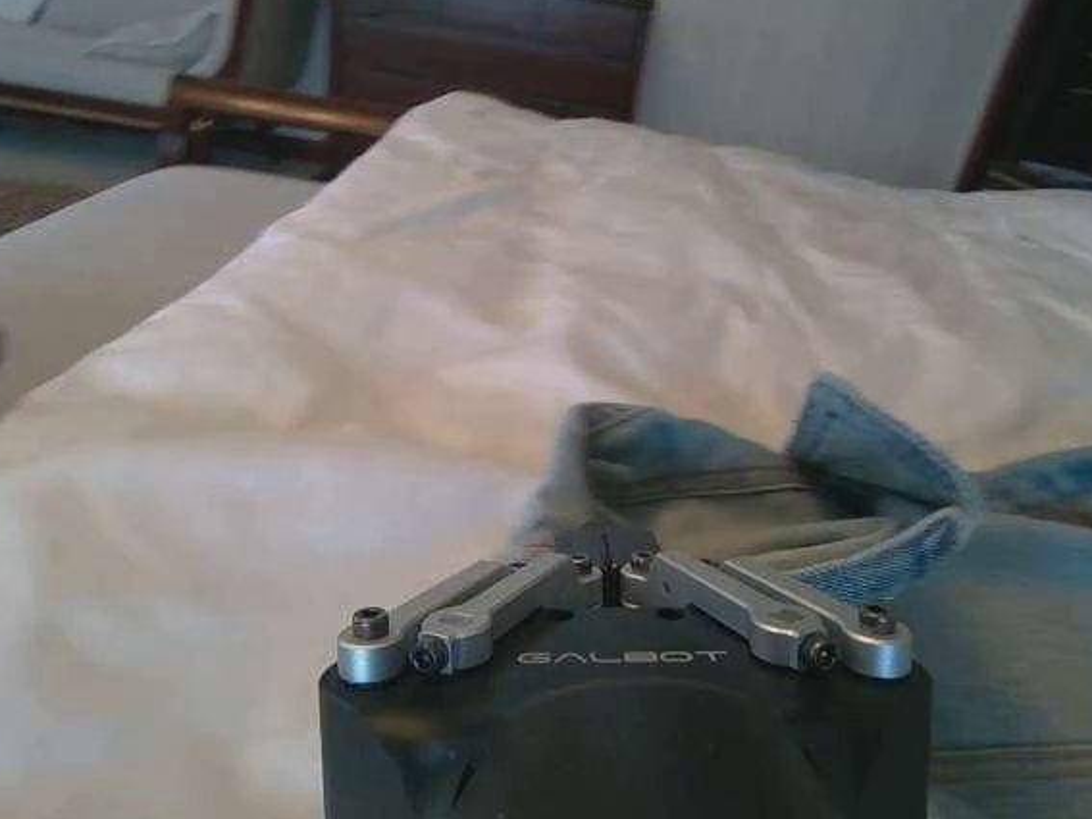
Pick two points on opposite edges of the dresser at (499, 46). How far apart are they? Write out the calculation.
True size ≈ 113.3 cm
Endpoints: (332, 19), (640, 70)
Size in pixels = √((640 − 332)² + (70 − 19)²) = 312 px
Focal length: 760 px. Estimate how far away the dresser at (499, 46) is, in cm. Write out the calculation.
Distance = focal length × true size / size in pixels = 760 × 113.3 / 312 = 276.0 cm
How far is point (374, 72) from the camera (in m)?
2.808
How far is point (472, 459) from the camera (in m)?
0.362
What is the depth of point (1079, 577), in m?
0.361
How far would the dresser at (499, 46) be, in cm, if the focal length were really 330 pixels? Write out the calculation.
Distance = focal length × true size / size in pixels = 330 × 113.3 / 312 = 119.8 cm
